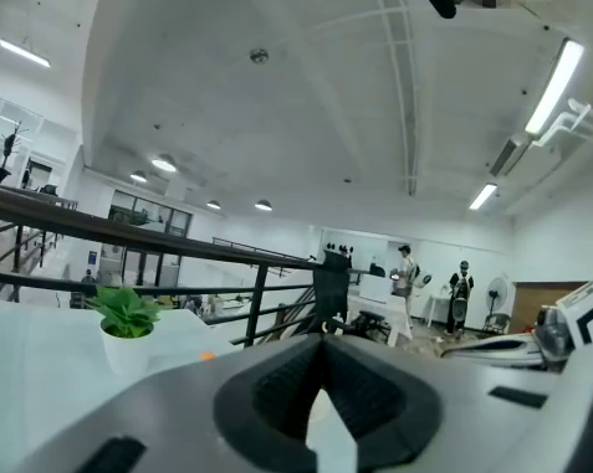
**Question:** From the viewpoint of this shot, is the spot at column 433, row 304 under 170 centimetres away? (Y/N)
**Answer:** N.

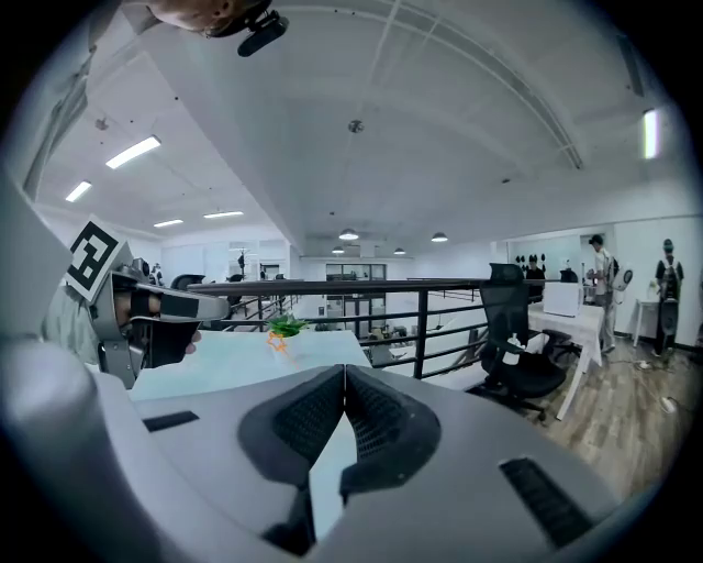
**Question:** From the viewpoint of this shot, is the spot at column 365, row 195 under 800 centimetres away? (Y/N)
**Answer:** Y.

